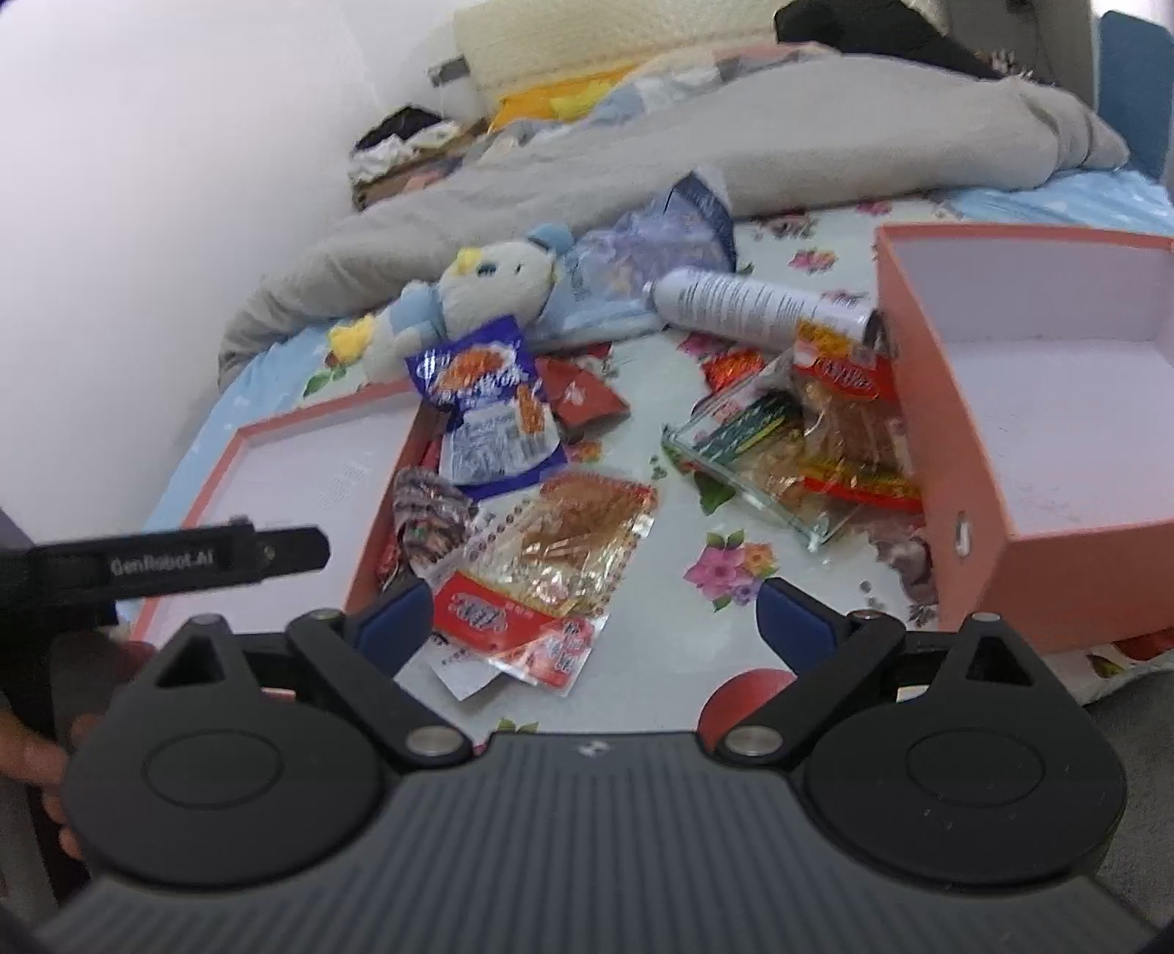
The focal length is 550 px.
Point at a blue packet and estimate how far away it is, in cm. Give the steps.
Pixel: (499, 445)
Edges: (447, 424), (544, 391)
Apparent size = sqrt((544 - 447)^2 + (424 - 391)^2) = 102 px
Actual size: about 8.9 cm
Depth = focal length * actual size / apparent size = 550 * 8.9 / 102 = 48.0 cm
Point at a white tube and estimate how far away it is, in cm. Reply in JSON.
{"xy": [731, 306], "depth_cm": 45.0}
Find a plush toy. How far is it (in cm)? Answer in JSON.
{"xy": [499, 279], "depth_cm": 50.7}
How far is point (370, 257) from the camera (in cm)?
74.0
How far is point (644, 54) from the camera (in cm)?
154.2
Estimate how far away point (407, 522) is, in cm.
36.1
